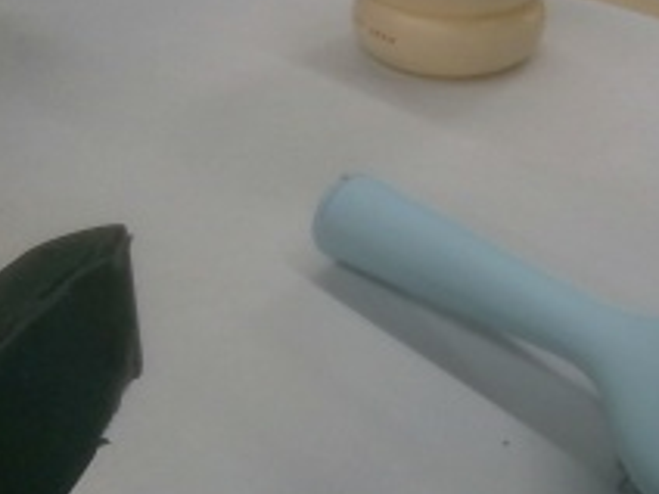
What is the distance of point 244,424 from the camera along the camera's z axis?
18.9cm

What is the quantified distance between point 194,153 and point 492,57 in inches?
5.93

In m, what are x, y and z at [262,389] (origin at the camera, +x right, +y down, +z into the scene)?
(-0.018, 0.040, 0.197)

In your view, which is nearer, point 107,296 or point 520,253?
point 107,296

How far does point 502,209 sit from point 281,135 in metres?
0.10

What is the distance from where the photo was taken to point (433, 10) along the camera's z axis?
0.31 meters

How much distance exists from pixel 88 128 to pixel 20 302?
10.26 inches

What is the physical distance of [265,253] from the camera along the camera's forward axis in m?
0.24

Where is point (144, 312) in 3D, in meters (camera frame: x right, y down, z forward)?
(-0.058, 0.020, 0.223)

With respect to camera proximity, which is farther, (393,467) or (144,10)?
(144,10)

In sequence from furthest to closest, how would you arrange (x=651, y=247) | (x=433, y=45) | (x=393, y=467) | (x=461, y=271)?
(x=433, y=45), (x=651, y=247), (x=461, y=271), (x=393, y=467)

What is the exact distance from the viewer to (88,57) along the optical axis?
0.36m

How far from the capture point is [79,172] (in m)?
0.28

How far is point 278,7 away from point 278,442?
30.5 centimetres

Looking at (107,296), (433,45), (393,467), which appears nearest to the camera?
(107,296)

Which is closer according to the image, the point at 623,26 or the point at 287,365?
the point at 287,365

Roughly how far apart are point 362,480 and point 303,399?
30 millimetres

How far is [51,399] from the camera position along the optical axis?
7.0 centimetres

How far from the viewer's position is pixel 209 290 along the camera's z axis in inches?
9.00

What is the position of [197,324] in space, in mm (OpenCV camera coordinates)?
(-41, 24, 218)

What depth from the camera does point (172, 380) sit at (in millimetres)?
201

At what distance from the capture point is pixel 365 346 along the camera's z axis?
0.682 ft

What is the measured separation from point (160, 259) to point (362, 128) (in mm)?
111
